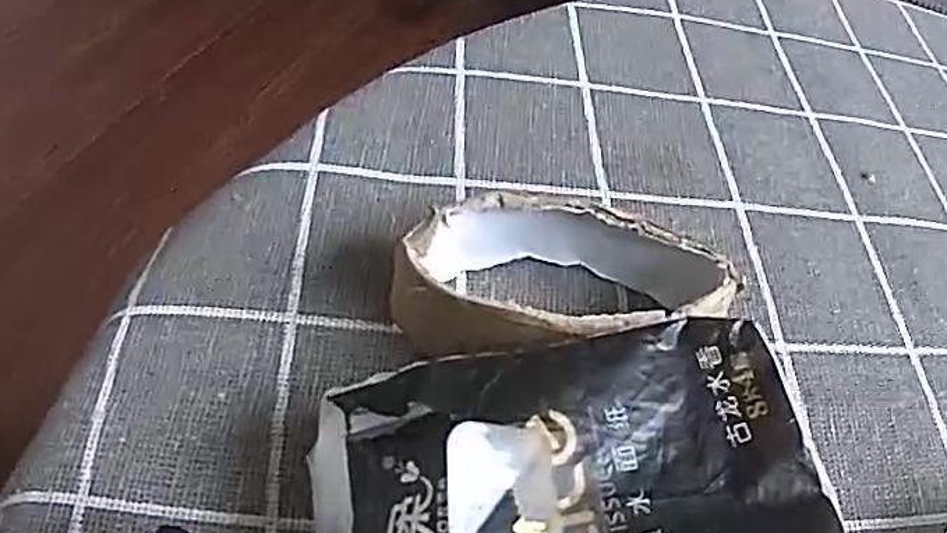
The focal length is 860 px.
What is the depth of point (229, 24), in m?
1.117
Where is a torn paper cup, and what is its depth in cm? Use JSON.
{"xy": [486, 230], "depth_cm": 16.2}
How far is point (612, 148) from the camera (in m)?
0.203
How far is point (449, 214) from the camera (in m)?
0.153
